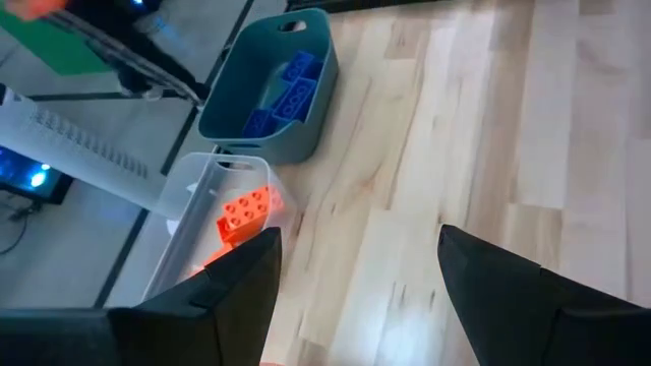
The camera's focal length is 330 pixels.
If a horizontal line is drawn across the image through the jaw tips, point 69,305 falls below it.
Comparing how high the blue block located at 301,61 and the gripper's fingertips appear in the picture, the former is higher.
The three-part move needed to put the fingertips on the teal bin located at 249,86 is 13.0 centimetres to the left, 2.8 centimetres up and 41.9 centimetres forward.
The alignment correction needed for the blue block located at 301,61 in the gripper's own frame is 4.9 centimetres to the left and 6.3 centimetres up.
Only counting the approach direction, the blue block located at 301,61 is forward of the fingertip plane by 39.5 centimetres.
